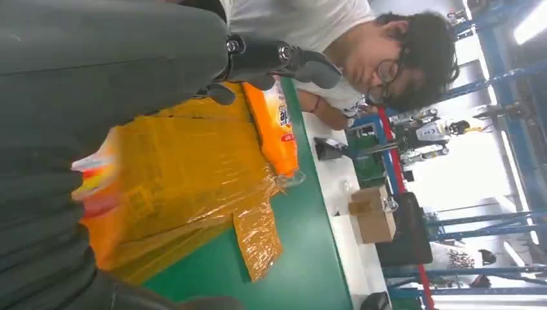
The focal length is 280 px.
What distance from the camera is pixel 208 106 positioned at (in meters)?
0.468

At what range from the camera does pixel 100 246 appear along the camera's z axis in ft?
0.850

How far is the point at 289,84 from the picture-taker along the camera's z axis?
80.8 cm
